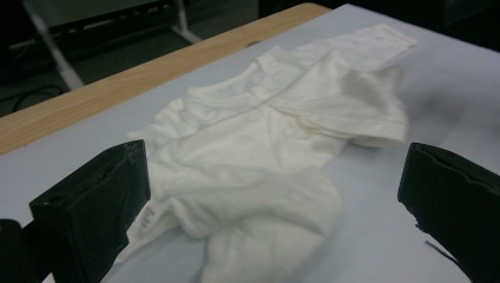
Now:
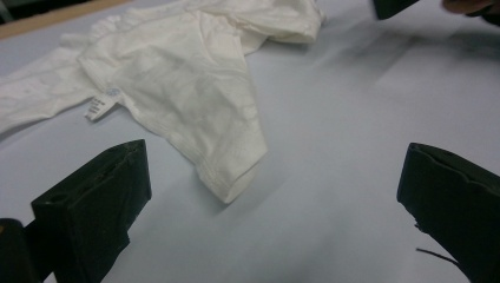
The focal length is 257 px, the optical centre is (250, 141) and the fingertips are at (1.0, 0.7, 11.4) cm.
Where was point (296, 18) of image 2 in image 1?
[375, 119]
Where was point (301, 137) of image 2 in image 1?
out of view
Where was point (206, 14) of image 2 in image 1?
[275, 112]
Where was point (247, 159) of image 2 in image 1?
out of view
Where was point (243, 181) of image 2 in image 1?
out of view
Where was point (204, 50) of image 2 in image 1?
[271, 157]
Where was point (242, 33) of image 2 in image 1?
[315, 138]
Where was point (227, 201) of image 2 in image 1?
out of view
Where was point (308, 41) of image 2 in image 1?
[394, 145]
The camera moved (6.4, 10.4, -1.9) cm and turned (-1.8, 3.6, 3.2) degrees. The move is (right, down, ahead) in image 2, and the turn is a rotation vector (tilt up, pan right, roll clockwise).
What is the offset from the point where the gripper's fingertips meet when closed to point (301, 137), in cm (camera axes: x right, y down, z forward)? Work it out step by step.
In image 1: out of view, so can't triangulate
Depth: about 20.0 cm
Right of the camera = (x - centre x) * depth / focal length = (301 - 250) * 20.0 / 257 = 4.0 cm
Down from the camera = (y - centre y) * depth / focal length = (137 - 141) * 20.0 / 257 = -0.3 cm
Offset = (right, down, depth) - fingertips = (4.0, -0.3, 20.0) - (1.0, 0.7, 11.4) = (3.0, -1.0, 8.6) cm
Is that point where the fingertips would close? no
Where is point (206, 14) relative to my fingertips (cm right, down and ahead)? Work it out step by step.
In image 1: (275, 112)
Lens distortion: small
Corrected for the turn = (275, 112) rotated by (1.8, -3.6, -3.2) degrees = (257, 103)
Shift in y = 103 - 14 = 89 px
Pixels from centre = 103 - 141 = -38 px
Depth = (focal length * move down - pixels from centre * move ahead) / shift = (257 * 10.4 - (-38) * (-1.9)) / 89 = (2672.8 - 72.2) / 89 = 2600.6 / 89 = 29.2 cm
Right of the camera: about -4.9 cm
Down from the camera: about -14.6 cm
Offset = (right, down, depth) - fingertips = (-4.9, -14.6, 29.2) - (1.0, 0.7, 11.4) = (-5.9, -15.3, 17.8) cm
Is that point where the fingertips would close? no
